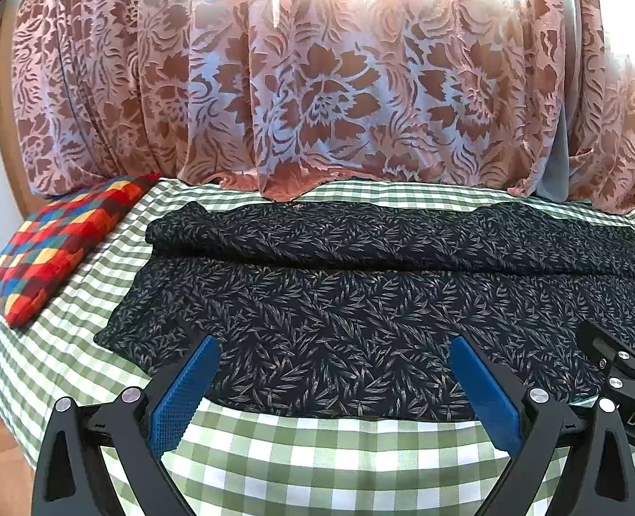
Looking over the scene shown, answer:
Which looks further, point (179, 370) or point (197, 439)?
point (197, 439)

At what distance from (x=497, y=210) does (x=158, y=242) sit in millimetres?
455

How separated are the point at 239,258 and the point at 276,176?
0.20m

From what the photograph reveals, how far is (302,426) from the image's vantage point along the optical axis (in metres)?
0.17

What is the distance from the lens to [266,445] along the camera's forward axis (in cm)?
15.8

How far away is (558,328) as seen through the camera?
0.647ft

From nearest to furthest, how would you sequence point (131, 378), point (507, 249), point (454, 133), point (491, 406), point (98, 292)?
point (491, 406) < point (131, 378) < point (507, 249) < point (98, 292) < point (454, 133)

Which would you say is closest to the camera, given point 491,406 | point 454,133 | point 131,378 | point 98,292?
point 491,406

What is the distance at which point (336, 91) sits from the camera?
0.40 metres

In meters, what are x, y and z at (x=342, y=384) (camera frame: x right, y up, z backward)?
(0.016, -0.087, -0.179)

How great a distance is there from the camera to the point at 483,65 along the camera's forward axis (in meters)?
0.32

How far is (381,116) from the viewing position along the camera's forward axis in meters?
0.42

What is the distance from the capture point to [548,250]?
26.5cm

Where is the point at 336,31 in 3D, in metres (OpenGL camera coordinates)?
(0.022, 0.347, -0.329)

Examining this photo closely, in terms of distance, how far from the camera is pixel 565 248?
0.27 meters

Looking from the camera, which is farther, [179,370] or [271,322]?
[271,322]

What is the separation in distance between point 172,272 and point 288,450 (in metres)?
0.25

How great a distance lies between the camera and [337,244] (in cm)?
28.3

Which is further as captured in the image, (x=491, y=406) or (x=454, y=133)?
(x=454, y=133)

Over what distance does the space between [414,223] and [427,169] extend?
8.98 inches

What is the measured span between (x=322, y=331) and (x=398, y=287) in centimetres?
9.0

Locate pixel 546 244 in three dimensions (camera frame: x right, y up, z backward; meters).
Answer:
(0.303, 0.018, -0.283)

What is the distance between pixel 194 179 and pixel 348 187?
32.0 cm
